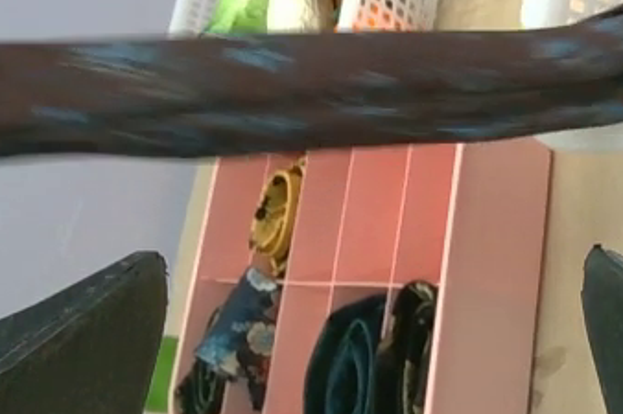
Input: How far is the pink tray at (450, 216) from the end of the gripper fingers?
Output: The pink tray at (450, 216) is 220mm away.
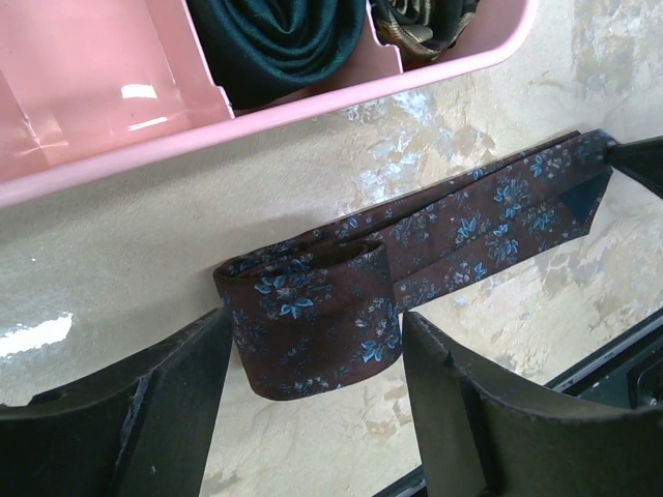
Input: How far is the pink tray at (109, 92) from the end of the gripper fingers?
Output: The pink tray at (109, 92) is 124mm away.
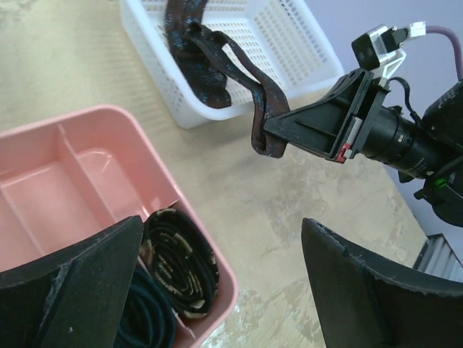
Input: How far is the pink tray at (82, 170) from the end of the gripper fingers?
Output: The pink tray at (82, 170) is 178mm away.
